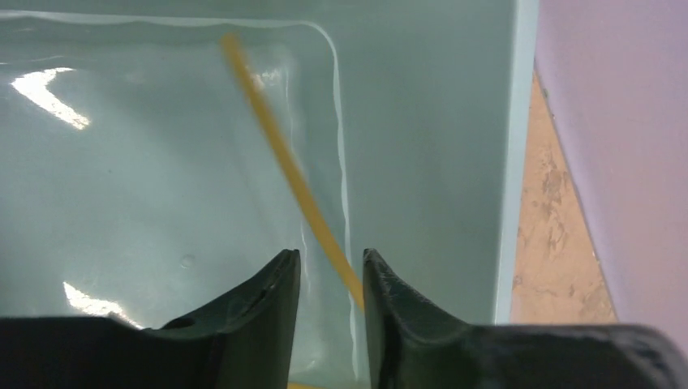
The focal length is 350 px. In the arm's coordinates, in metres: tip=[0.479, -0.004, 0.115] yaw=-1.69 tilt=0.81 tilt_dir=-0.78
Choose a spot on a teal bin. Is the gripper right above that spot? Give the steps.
Teal bin: pixel (149, 208)
Spot straight below the gripper: (258, 208)
Error right in the picture ≈ -0.061 m
Error up in the picture ≈ 0.008 m
Picture right, in the arm's axes = (cos(yaw), sin(yaw)) = (cos(-1.69), sin(-1.69)) = (-0.119, -0.993)
Picture up, in the arm's axes = (-sin(yaw), cos(yaw)) = (0.993, -0.119)
Move = error right * picture right + error up * picture up = -0.061 * (-0.119, -0.993) + 0.008 * (0.993, -0.119) = (0.015, 0.060) m
Goal = tip + move = (0.479, -0.004) + (0.015, 0.060) = (0.494, 0.056) m
Distance to move = sqrt(0.015^2 + 0.060^2) = 0.062 m
Lined up (within 0.02 m)? 0.062 >= 0.02, so no
